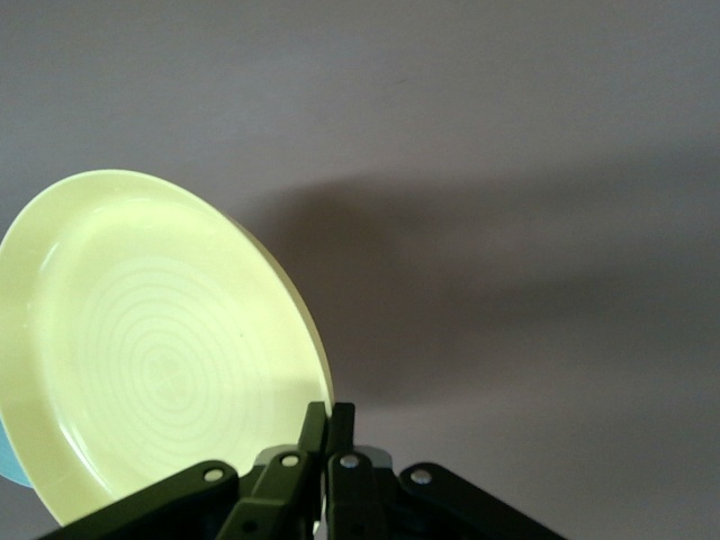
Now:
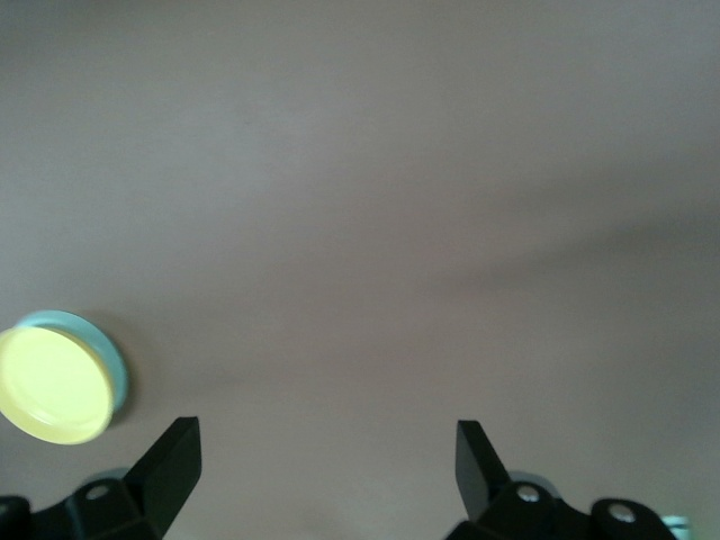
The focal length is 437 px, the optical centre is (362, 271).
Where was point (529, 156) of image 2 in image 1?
out of view
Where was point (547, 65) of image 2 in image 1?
out of view
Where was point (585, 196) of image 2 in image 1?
out of view
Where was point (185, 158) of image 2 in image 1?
[279, 116]
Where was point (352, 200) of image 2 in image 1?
[547, 224]
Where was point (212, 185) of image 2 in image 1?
[317, 166]
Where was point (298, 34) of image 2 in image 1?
out of view
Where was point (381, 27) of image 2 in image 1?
out of view
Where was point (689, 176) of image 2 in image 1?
out of view
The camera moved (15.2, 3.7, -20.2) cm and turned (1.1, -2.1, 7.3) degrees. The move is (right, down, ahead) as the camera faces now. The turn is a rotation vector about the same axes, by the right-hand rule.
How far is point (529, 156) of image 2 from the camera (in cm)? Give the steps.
Match in image 1: out of view, so can't triangulate
Depth ≈ 47.5 cm
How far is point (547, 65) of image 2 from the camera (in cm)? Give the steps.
Match in image 1: out of view, so can't triangulate
Depth ≈ 44.8 cm
